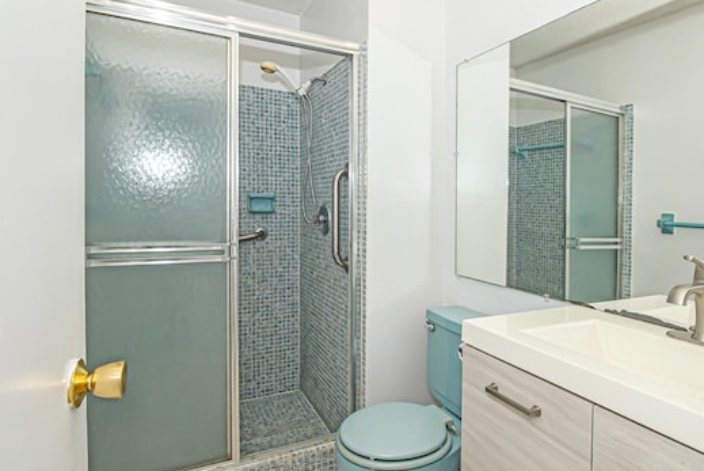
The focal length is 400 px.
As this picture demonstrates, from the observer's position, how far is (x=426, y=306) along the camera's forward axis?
2.01 meters

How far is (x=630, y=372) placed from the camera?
2.60 ft

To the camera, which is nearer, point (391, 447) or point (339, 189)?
point (391, 447)

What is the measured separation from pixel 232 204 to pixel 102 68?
67 cm

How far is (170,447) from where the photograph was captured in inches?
66.2

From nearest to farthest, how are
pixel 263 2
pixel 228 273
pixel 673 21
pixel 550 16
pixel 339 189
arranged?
pixel 673 21, pixel 550 16, pixel 228 273, pixel 339 189, pixel 263 2

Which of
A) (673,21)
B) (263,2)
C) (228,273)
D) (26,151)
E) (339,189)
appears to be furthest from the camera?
(263,2)

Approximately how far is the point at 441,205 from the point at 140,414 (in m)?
1.59

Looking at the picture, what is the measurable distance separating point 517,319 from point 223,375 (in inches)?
48.6

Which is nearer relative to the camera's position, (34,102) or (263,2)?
(34,102)

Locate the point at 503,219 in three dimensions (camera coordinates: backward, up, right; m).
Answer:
(-1.71, 0.07, 0.66)

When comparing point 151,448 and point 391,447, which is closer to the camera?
point 391,447

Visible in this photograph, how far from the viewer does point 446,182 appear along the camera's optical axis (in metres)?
1.99

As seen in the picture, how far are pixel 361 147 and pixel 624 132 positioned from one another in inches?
41.7

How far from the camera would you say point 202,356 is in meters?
1.72

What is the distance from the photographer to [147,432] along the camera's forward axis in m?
1.66

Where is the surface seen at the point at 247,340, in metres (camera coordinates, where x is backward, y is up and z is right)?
(-2.67, -0.68, -0.67)

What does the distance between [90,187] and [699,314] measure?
1939 mm

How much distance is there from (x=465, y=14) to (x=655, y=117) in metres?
1.04

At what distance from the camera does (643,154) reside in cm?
117

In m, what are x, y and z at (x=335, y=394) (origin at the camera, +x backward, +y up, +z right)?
(-2.15, -0.84, -0.08)

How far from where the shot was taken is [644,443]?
27.1 inches

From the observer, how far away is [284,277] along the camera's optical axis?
2.76 meters
